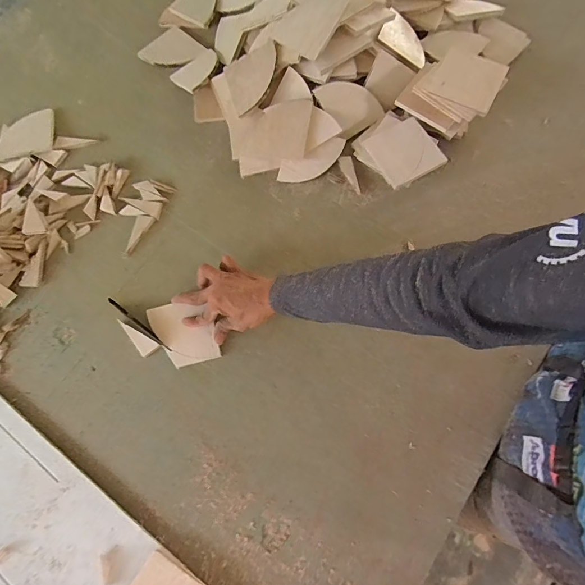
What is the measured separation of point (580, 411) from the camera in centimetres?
39.7

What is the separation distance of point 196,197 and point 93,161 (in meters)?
0.202

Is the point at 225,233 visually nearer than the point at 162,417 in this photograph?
No

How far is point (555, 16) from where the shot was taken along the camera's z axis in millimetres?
729

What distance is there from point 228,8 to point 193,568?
0.948 metres

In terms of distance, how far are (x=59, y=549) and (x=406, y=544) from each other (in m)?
0.454

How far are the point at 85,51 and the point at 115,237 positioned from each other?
42.4 centimetres

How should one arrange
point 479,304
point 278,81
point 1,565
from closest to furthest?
point 479,304, point 1,565, point 278,81

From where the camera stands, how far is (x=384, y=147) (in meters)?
0.605

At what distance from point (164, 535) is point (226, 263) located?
1.259 ft

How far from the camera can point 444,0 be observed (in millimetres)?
699

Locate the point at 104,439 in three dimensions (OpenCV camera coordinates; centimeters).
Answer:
(-27.1, 21.1, 53.2)

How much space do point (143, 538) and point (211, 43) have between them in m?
0.861

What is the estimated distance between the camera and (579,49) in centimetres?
72.6

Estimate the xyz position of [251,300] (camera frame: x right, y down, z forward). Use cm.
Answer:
(-5.6, 1.1, 50.5)

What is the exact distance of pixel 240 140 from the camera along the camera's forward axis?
24.97 inches

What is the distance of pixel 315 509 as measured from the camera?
50.3cm

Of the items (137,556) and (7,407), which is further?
(7,407)

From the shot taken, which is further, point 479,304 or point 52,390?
point 52,390

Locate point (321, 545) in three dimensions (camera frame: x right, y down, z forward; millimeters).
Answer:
(39, 336, 491)

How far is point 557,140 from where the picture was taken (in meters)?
0.648

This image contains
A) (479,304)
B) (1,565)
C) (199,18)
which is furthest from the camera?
(199,18)

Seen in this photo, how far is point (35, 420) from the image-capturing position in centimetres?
53.6
